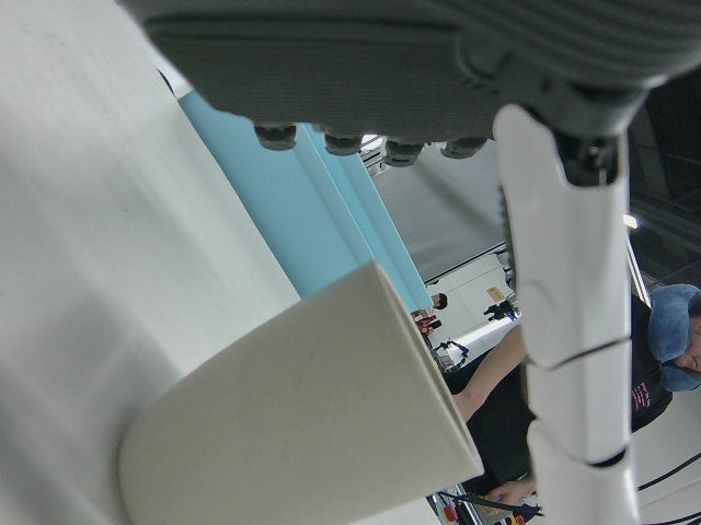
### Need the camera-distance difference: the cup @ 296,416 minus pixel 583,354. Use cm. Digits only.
3.6

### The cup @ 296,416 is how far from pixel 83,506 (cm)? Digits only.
7.2

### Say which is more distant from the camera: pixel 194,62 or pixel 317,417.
pixel 317,417

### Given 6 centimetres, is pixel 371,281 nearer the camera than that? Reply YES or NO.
NO

